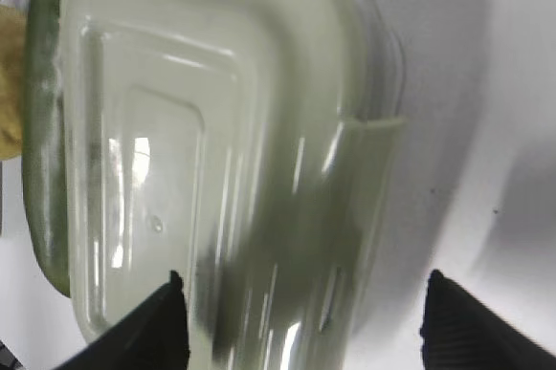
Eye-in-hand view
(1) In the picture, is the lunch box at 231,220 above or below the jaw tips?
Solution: Above.
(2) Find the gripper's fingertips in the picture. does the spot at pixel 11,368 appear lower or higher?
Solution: Lower.
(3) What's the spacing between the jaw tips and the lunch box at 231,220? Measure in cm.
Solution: Roughly 3.0 cm.
